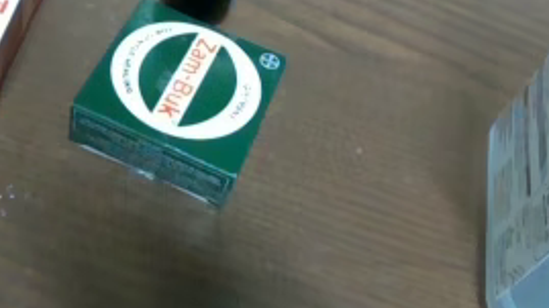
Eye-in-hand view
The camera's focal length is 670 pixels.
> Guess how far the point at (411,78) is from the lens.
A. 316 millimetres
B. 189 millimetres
A
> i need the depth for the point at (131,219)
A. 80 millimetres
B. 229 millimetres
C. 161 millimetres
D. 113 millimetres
B
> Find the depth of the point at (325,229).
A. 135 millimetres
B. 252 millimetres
B
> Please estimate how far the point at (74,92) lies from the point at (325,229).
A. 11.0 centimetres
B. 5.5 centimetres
A
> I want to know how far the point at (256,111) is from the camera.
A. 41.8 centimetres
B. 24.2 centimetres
B
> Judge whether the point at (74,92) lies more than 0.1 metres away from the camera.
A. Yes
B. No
A
